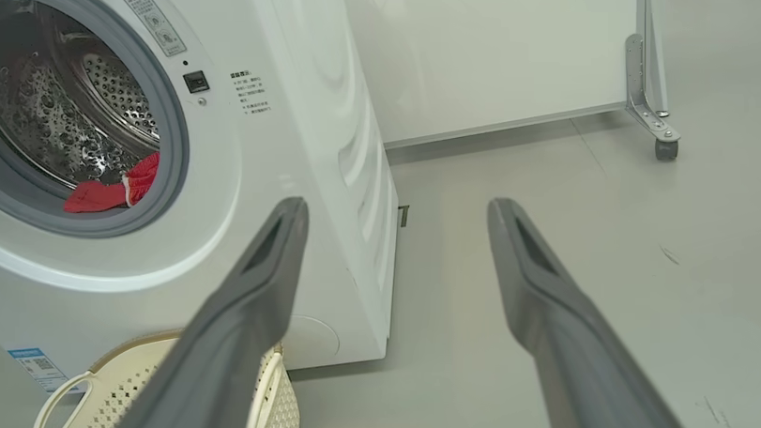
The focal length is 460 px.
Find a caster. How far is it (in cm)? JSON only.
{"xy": [665, 147], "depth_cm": 95.7}
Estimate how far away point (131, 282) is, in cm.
62.4
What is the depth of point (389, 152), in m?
1.335
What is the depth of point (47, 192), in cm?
63.4
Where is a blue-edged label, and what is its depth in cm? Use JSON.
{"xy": [31, 359], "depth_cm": 71.1}
